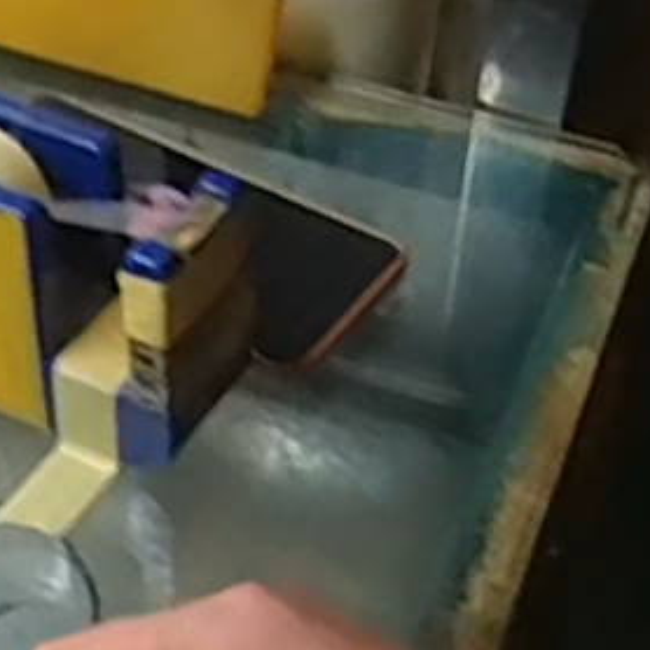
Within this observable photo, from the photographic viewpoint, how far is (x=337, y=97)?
55.1 centimetres

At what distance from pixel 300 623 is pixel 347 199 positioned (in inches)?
13.23

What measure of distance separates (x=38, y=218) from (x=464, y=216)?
255mm

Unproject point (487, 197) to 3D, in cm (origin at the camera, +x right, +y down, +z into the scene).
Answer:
(6.8, -5.3, 54.7)

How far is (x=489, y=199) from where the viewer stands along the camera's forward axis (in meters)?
0.547

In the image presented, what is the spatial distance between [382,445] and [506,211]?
0.452 feet

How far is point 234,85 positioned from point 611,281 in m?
0.169

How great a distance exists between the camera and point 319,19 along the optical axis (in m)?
0.547

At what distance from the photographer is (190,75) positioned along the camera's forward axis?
531 millimetres

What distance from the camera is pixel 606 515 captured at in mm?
1074

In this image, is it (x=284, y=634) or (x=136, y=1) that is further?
(x=136, y=1)

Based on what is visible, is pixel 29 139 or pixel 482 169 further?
pixel 482 169

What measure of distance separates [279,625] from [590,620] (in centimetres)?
91.5

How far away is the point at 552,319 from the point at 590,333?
0.53 inches

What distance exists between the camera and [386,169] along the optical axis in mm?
564

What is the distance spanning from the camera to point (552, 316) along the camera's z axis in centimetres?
45.2

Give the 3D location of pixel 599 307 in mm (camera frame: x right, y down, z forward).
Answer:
(96, -6, 459)

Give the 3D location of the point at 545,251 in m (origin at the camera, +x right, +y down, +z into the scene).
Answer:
(0.092, -0.031, 0.546)

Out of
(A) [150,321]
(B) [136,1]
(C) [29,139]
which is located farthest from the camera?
(B) [136,1]

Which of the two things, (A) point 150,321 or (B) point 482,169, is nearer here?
(A) point 150,321

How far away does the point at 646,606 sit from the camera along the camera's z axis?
1100mm

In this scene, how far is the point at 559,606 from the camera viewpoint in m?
1.135

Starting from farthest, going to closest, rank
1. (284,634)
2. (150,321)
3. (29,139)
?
1. (29,139)
2. (150,321)
3. (284,634)
